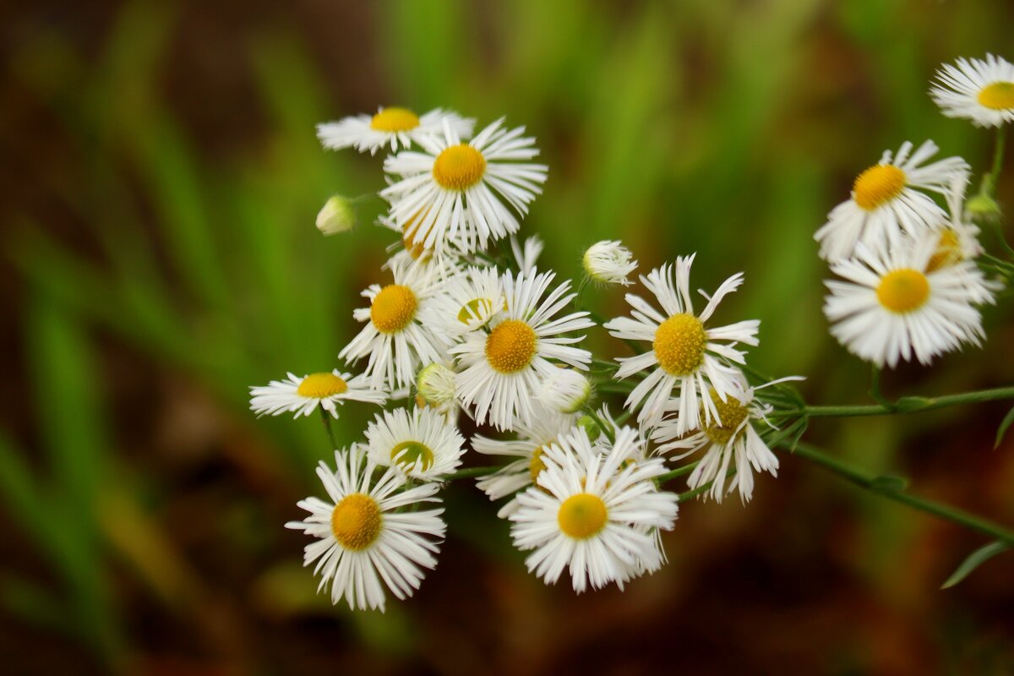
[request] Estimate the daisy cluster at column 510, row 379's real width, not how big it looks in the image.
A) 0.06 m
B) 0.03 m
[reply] A) 0.06 m
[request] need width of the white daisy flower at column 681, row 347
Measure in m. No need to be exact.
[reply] 0.02 m
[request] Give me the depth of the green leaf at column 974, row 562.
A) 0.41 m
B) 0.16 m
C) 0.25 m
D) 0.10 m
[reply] B) 0.16 m
